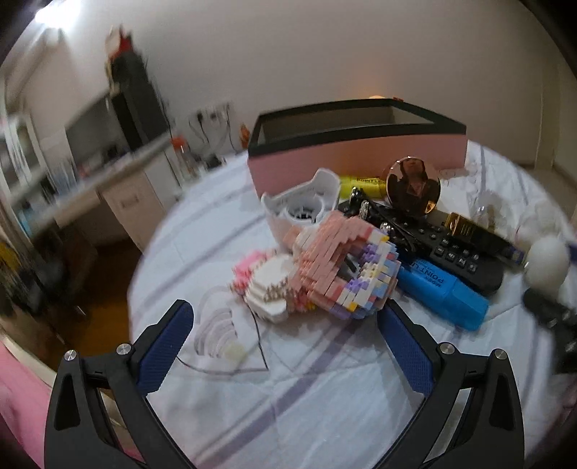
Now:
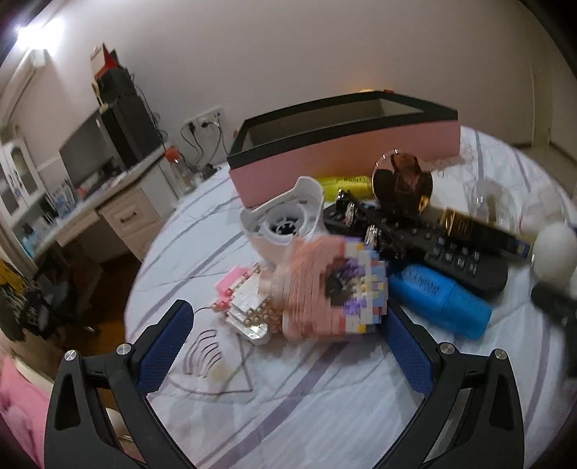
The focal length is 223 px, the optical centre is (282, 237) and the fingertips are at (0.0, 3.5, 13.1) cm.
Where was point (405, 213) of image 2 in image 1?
[414, 214]
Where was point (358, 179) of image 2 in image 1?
[370, 180]
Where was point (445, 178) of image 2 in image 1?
[449, 187]
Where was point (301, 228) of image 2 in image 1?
[318, 216]
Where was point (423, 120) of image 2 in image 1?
[433, 131]
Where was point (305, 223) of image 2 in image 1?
[322, 212]
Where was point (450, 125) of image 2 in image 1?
[458, 139]
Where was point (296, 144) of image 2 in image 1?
[312, 141]
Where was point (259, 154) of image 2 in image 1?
[277, 147]
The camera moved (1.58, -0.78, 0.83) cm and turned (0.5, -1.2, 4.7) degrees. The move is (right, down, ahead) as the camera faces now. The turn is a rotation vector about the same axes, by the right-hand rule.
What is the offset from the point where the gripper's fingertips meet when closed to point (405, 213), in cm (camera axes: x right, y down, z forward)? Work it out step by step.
In image 1: (414, 214)
Lens distortion: too large to triangulate
Depth by eye: about 14.1 cm
Right of the camera: about 8.8 cm
Down from the camera: about -1.7 cm
From the fingertips = (right, down, depth) - fingertips = (8.8, -1.7, 14.1) - (0.0, 3.5, 13.1) = (8.8, -5.2, 1.0) cm
Between the fingers? no
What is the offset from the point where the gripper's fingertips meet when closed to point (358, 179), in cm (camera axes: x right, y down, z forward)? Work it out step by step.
In image 1: (370, 180)
Lens distortion: too large to triangulate
Depth by eye: about 19.9 cm
Right of the camera: about 7.2 cm
Down from the camera: about -5.5 cm
From the fingertips = (right, down, depth) - fingertips = (7.2, -5.5, 19.9) - (0.0, 3.5, 13.1) = (7.2, -9.0, 6.8) cm
Between the fingers? no
